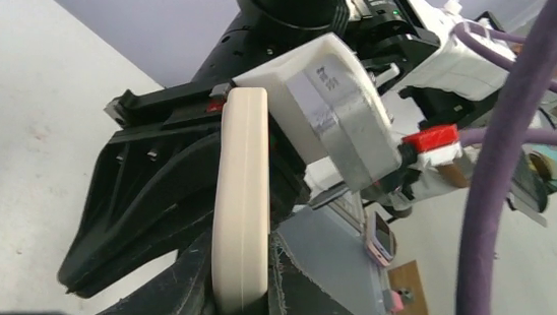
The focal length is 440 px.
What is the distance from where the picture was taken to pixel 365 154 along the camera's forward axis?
0.554 feet

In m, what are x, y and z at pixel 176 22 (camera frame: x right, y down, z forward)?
(-0.172, -0.224, 0.744)

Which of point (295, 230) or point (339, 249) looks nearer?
point (295, 230)

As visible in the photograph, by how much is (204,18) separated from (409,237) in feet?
8.01

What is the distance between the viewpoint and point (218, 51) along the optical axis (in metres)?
0.25

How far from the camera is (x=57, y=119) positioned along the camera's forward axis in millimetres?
540

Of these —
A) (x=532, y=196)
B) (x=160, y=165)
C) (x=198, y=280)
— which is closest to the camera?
(x=198, y=280)

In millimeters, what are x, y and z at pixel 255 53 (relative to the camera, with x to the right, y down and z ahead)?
(-13, -56, 241)

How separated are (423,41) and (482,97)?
0.632 ft

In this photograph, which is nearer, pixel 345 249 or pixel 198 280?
pixel 198 280

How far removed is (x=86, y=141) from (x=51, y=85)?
0.285 ft

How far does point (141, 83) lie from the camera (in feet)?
2.37

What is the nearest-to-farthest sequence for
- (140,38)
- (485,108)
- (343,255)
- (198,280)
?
(198,280)
(485,108)
(140,38)
(343,255)

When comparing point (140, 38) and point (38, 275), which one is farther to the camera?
point (140, 38)

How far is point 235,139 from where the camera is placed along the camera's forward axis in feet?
0.38

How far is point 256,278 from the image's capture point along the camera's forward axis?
0.10m

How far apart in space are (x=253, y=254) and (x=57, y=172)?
0.47 meters

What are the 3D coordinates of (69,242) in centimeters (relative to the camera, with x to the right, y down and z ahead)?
(-22.6, 9.1, 45.9)

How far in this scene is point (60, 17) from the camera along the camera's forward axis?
2.141ft

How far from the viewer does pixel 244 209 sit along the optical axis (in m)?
0.10

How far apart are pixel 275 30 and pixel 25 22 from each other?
19.93 inches

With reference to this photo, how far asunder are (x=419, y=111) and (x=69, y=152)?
1.373ft

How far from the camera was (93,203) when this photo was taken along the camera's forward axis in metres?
0.23
